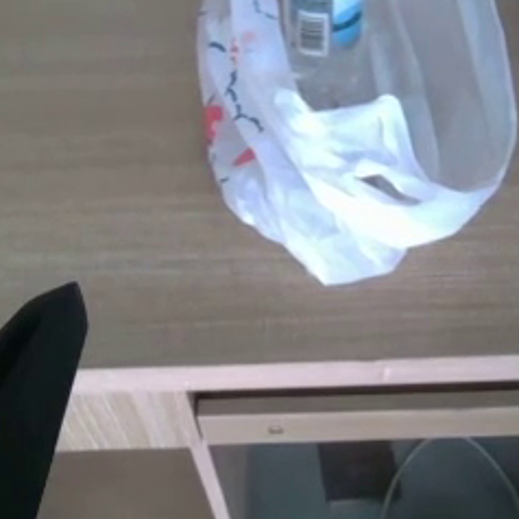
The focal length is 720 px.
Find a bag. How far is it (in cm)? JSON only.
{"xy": [360, 179], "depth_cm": 36.0}
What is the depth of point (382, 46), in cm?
55.3
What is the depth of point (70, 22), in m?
0.585
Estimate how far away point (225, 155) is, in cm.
46.0
